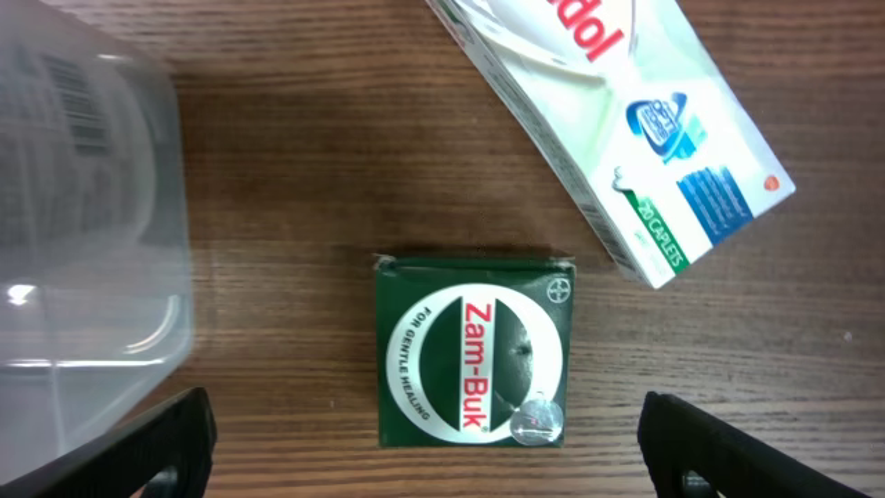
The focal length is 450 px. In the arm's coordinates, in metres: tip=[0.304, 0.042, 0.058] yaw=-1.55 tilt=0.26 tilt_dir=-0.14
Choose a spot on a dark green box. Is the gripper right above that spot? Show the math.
Dark green box: at (474, 313)
Where the gripper would land: (432, 339)
Offset right in the picture: about 0.012 m
Offset up in the picture: about 0.009 m
Picture right, in the arm's axes = (cos(yaw), sin(yaw)) = (cos(-1.55), sin(-1.55)) = (0.021, -1.000)
Picture up, in the arm's axes = (-sin(yaw), cos(yaw)) = (1.000, 0.021)
Move = offset right * picture right + offset up * picture up = 0.012 * (0.021, -1.000) + 0.009 * (1.000, 0.021) = (0.009, -0.012) m
New position = tip + move = (0.304, 0.042) + (0.009, -0.012) = (0.313, 0.030) m
Distance to move = sqrt(0.009^2 + (-0.012)^2) = 0.015 m
Lined up (within 0.02 m)? 0.015 < 0.02, so yes
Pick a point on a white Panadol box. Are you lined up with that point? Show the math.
White Panadol box: at (598, 67)
Where the gripper would land: (432, 339)
Offset right in the picture: about 0.045 m
Offset up in the picture: about 0.078 m
Picture right, in the arm's axes = (cos(yaw), sin(yaw)) = (cos(-1.55), sin(-1.55)) = (0.021, -1.000)
Picture up, in the arm's axes = (-sin(yaw), cos(yaw)) = (1.000, 0.021)
Move = offset right * picture right + offset up * picture up = 0.045 * (0.021, -1.000) + 0.078 * (1.000, 0.021) = (0.079, -0.043) m
New position = tip + move = (0.304, 0.042) + (0.079, -0.043) = (0.383, -0.001) m
Distance to move = sqrt(0.079^2 + (-0.043)^2) = 0.090 m
Lined up (within 0.02 m)? 0.090 >= 0.02, so no
